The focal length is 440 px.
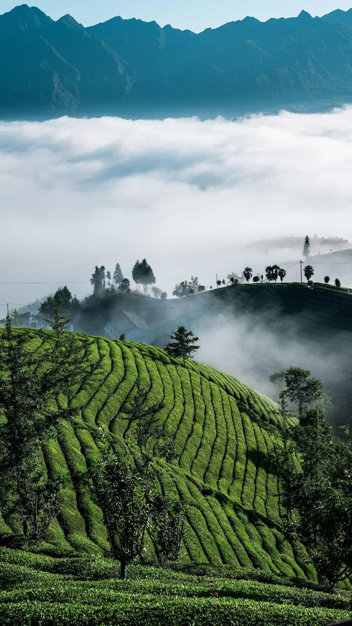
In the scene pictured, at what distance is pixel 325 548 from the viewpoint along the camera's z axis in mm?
25453

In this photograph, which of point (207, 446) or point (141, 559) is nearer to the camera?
point (141, 559)

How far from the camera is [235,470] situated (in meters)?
63.1

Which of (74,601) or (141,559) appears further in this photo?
(141,559)

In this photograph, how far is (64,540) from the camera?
3186 cm

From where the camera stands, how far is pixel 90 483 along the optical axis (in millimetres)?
39625

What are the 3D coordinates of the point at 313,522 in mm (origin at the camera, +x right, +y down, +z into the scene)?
(14145, 21612, 45281)

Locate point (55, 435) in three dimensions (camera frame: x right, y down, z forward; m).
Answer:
(-8.67, 8.81, 31.55)

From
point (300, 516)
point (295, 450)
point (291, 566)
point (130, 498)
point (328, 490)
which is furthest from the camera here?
point (295, 450)

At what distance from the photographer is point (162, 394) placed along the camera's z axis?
7594 centimetres

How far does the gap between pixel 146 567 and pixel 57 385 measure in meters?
15.2

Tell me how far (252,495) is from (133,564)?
3410 centimetres

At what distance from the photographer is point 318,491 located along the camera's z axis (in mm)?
47062

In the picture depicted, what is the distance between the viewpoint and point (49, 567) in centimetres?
2452

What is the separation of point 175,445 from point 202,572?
29.5 m

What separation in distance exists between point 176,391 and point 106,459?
57.2 m

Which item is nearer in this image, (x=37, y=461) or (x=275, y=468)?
(x=37, y=461)

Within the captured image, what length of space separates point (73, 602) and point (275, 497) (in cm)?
4847

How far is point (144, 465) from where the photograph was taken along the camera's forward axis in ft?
112

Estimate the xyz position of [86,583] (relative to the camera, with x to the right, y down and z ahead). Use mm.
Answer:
(-4276, 12866, 20906)

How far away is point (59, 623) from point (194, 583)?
8675mm

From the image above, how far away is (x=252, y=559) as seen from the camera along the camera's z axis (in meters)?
40.9

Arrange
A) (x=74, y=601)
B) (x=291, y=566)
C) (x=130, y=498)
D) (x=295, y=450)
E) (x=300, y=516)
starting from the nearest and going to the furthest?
(x=74, y=601), (x=130, y=498), (x=291, y=566), (x=300, y=516), (x=295, y=450)
